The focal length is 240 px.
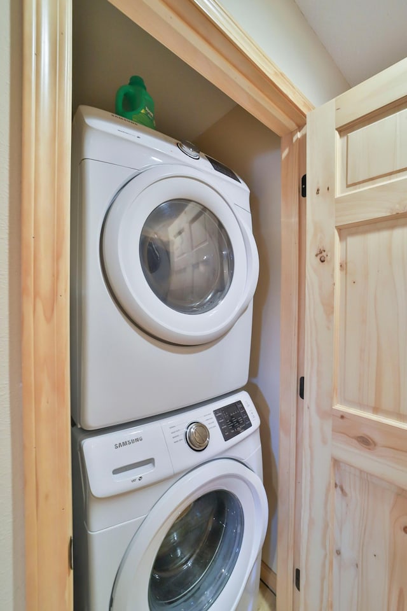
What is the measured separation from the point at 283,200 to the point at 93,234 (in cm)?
75

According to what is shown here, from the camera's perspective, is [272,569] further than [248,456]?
Yes

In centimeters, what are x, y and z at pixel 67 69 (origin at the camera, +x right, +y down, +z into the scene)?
(-22, -38, 38)

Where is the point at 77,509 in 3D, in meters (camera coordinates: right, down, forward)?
(-0.30, 0.49, 0.58)

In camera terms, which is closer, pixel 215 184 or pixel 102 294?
pixel 102 294

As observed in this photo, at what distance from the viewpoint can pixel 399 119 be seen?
646mm

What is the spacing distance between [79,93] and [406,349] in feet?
4.89

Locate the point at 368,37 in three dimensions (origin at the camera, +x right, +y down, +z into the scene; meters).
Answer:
(0.63, -1.03, 0.92)

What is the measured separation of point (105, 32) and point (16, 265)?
0.96 meters

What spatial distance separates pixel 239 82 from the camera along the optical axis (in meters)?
0.70

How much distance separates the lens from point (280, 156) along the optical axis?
1047 mm

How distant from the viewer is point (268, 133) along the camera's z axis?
3.53 feet

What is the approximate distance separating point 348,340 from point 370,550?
1.99 ft

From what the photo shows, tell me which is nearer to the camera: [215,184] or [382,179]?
[382,179]

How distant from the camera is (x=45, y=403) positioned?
1.21 ft

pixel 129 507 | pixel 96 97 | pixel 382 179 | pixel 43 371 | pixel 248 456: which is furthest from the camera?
pixel 96 97

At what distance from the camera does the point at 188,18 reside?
550mm

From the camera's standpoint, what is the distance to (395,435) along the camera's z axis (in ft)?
2.12

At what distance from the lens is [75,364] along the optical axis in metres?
0.61

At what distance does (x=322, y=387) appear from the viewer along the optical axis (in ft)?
2.59

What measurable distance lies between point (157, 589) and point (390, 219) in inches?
50.0

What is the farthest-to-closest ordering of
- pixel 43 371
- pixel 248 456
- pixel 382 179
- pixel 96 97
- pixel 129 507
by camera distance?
pixel 96 97, pixel 248 456, pixel 382 179, pixel 129 507, pixel 43 371

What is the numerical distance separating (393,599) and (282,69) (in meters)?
1.62
